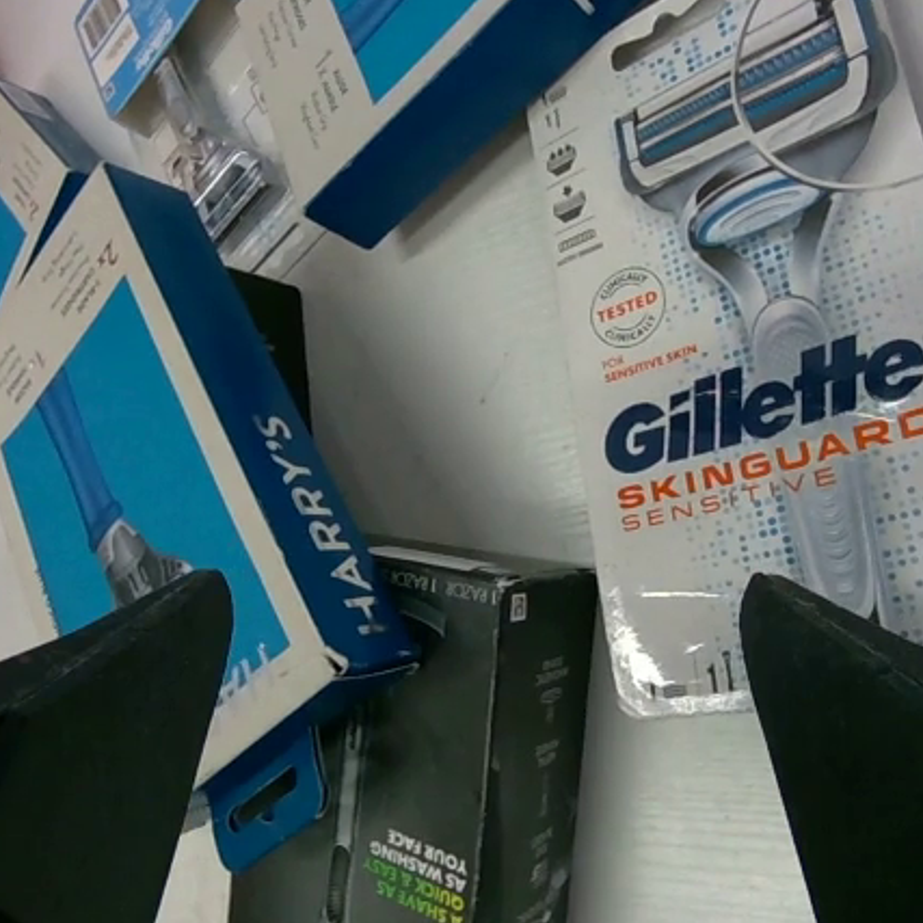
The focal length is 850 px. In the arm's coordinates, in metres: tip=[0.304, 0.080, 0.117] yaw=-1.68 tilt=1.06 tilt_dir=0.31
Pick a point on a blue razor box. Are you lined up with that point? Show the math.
Blue razor box: pixel (152, 457)
Where the gripper would land if lowered vertically: (677, 557)
Offset right in the image ≈ -0.135 m
Offset up in the image ≈ 0.027 m
Image right, in the arm's axes = (cos(yaw), sin(yaw)) = (cos(-1.68), sin(-1.68)) = (-0.109, -0.994)
Image up, in the arm's axes = (-sin(yaw), cos(yaw)) = (0.994, -0.109)
Move = offset right · image right + offset up · image up = -0.135 · (-0.109, -0.994) + 0.027 · (0.994, -0.109) = (0.042, 0.131) m
Goal = tip + move = (0.304, 0.080) + (0.042, 0.131) = (0.346, 0.211) m
Length of the move = √(0.042² + 0.131²) = 0.138 m
Lined up (within 0.02 m)? 0.138 ≥ 0.02, so no
